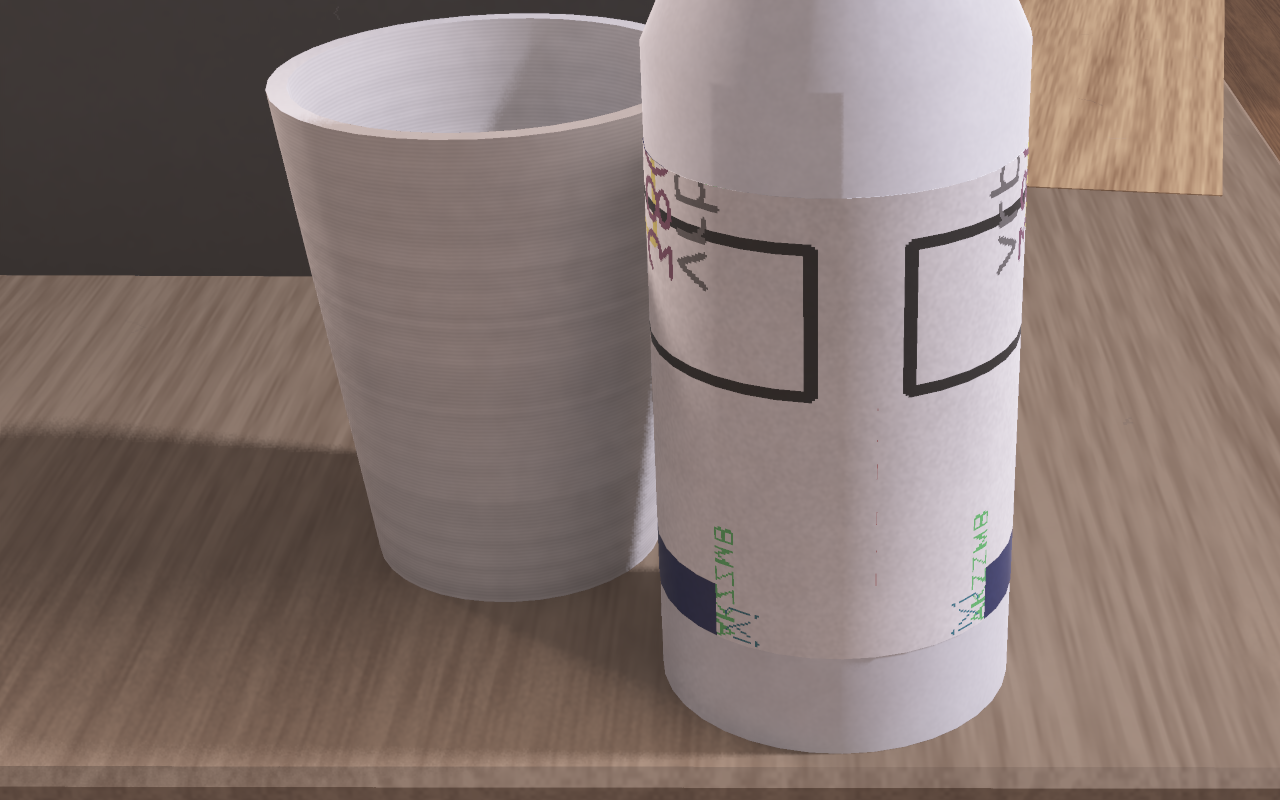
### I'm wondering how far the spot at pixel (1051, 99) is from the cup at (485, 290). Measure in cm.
28.8 cm

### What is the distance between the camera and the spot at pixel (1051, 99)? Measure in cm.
54.5 cm

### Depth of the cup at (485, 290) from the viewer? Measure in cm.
29.5 cm

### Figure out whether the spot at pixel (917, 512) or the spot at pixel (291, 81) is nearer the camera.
The spot at pixel (917, 512)

